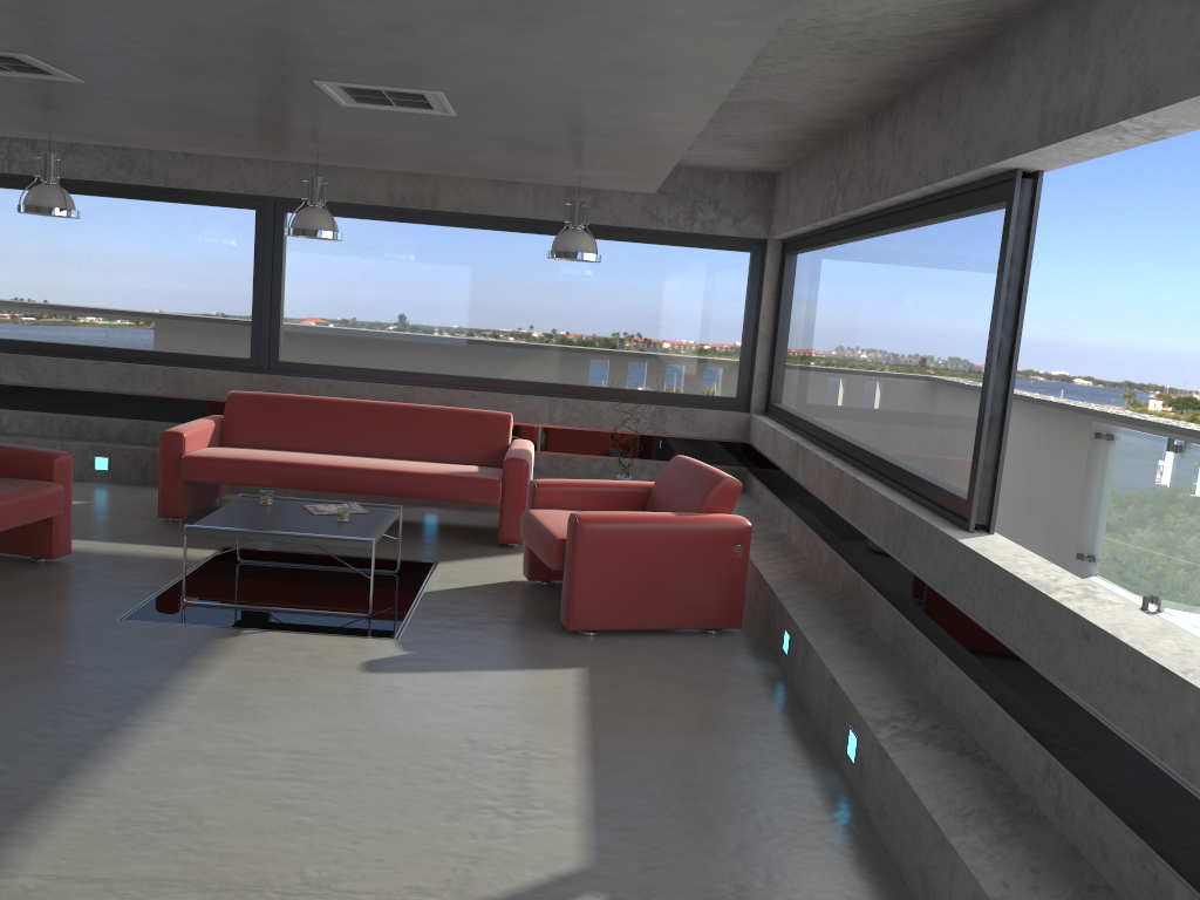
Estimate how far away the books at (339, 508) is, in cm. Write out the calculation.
Edges: (305, 509), (365, 508)
Real size ≈ 36.4 cm
Size in pixels = √((365 - 305)² + (509 - 508)²) = 60 px
Focal length ≈ 1040 px
Depth = focal length · real size / size in pixels = 1040 · 36.4 / 60 = 630.9 cm
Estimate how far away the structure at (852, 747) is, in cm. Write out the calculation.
Edges: (854, 732), (850, 762)
Real size ≈ 12.1 cm
Size in pixels = √((854 - 850)² + (762 - 732)²) = 30 px
Depth = focal length · real size / size in pixels = 1040 · 12.1 / 30 = 419.5 cm
